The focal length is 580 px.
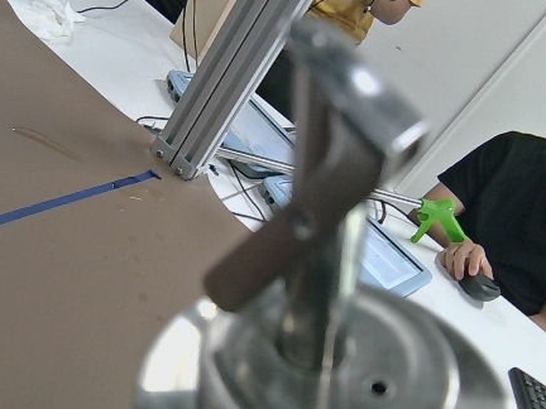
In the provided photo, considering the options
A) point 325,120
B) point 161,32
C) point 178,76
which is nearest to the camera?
point 325,120

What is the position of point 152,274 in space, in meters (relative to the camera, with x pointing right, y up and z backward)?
(-0.113, -0.066, -0.537)

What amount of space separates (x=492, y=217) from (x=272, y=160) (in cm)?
72.8

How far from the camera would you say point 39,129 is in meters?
0.614

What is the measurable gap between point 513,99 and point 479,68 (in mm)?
174

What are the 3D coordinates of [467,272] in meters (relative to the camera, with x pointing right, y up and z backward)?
(0.381, -0.134, -1.179)

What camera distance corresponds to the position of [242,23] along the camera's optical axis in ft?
2.011

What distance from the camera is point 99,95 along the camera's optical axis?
746 millimetres

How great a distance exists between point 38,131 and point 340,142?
56.8 cm

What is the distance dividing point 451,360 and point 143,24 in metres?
1.336

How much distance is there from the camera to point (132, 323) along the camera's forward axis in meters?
0.475

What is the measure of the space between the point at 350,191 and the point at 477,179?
4.932 ft

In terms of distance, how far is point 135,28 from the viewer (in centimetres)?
131.3

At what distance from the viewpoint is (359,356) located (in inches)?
5.51

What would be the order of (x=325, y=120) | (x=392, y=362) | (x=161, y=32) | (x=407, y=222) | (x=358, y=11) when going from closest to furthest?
(x=325, y=120) < (x=392, y=362) < (x=407, y=222) < (x=161, y=32) < (x=358, y=11)

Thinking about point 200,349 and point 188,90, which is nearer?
point 200,349

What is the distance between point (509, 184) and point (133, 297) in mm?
1215

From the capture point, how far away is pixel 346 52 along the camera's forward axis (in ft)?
0.380

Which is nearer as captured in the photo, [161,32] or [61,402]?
[61,402]

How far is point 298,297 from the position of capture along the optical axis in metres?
0.130

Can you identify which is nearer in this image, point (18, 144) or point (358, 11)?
point (18, 144)

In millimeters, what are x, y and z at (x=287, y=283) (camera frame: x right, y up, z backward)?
(3, -18, -131)

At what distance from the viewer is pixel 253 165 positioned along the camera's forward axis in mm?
1033
